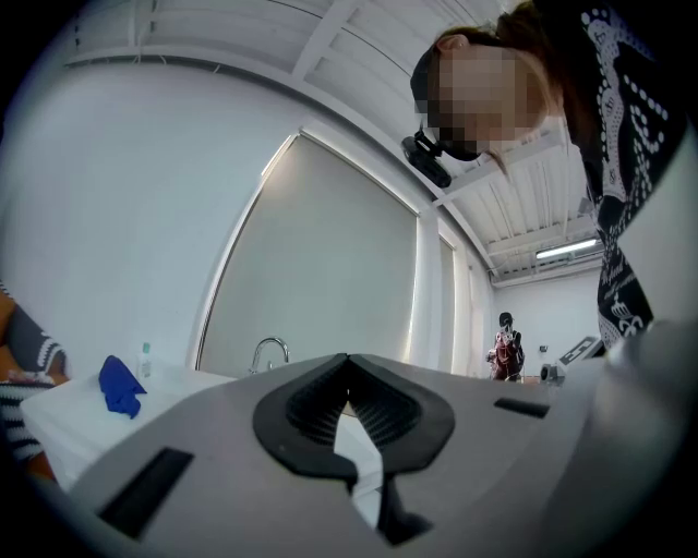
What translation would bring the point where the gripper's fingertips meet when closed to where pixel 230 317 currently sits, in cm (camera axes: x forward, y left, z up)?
(58.6, 56.7, -15.0)

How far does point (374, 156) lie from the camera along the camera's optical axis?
1351 mm

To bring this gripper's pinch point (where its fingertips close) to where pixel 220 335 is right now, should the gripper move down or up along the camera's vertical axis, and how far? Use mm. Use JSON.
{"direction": "down", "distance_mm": 229}

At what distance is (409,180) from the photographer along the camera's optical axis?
5.346ft

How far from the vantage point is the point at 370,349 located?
113.9cm

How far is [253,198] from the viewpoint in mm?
852

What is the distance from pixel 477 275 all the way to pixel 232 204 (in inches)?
149.77

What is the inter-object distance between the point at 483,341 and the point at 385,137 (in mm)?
3377

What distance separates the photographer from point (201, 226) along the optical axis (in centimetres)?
54.6

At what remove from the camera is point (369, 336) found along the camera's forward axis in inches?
45.30

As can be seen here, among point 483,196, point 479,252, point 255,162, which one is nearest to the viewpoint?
point 255,162

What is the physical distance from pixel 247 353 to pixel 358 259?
930 millimetres

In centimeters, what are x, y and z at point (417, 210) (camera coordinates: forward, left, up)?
(188.3, -89.1, 81.5)

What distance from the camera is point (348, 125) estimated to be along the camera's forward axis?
123.1cm

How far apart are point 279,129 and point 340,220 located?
2.596 ft

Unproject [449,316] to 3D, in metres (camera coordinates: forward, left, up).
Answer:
(1.968, -1.400, -0.546)

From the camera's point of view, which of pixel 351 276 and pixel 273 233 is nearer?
pixel 273 233

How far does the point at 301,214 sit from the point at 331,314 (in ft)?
2.22

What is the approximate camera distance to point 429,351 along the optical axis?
1.30m

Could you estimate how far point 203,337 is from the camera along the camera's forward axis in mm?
602

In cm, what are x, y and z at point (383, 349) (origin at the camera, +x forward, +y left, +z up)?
(121.2, -29.5, -57.6)

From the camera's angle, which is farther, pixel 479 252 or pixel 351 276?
pixel 479 252

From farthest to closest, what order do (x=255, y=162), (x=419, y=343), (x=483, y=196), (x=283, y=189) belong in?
(x=483, y=196)
(x=419, y=343)
(x=283, y=189)
(x=255, y=162)

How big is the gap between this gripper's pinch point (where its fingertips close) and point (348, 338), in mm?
1007

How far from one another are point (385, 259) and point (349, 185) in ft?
2.37

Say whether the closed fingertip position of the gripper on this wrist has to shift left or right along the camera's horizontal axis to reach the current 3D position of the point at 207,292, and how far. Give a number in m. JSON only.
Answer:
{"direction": "left", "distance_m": 0.601}
